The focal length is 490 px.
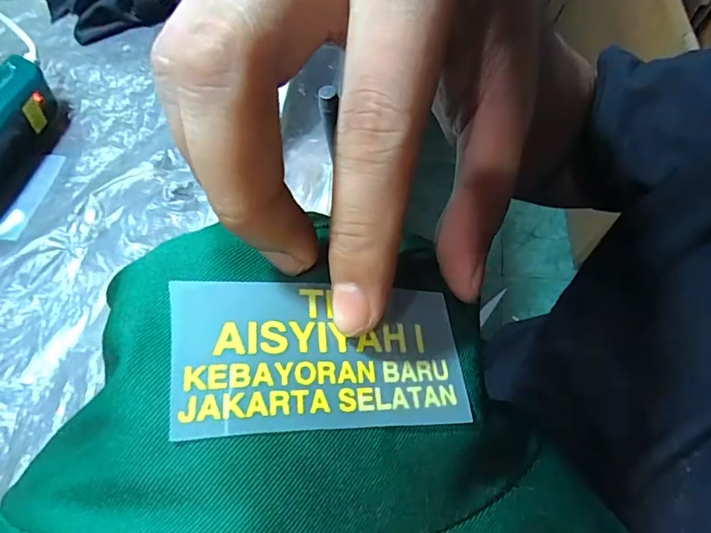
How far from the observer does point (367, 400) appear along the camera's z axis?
4.47 inches

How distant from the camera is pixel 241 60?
0.298 feet

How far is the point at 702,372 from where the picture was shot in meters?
0.198

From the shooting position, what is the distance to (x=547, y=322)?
34.2cm

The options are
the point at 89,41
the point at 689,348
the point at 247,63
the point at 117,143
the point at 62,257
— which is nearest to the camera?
the point at 247,63

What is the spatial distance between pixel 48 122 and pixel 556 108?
13.44 inches

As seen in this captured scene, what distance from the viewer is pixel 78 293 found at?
28.9cm

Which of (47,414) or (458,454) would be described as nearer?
(458,454)

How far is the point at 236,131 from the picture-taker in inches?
3.73

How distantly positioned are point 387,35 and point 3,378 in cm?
27.3

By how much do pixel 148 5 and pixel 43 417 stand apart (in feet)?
1.032

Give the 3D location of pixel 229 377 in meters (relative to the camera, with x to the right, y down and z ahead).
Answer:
(-0.027, 0.024, 0.108)

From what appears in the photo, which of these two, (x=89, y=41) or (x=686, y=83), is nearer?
(x=686, y=83)

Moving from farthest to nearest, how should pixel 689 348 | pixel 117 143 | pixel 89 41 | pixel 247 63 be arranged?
1. pixel 89 41
2. pixel 117 143
3. pixel 689 348
4. pixel 247 63

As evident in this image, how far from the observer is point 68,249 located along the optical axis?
29.9 centimetres

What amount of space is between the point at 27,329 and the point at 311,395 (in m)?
0.240

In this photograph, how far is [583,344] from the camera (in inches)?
11.18

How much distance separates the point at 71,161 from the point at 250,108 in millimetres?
301

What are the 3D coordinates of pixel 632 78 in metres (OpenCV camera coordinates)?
(0.162, -0.110, 0.272)

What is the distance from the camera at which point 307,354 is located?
0.114m

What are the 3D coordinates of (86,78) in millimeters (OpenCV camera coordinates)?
(-201, -141, 380)

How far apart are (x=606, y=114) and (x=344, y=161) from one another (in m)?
0.250
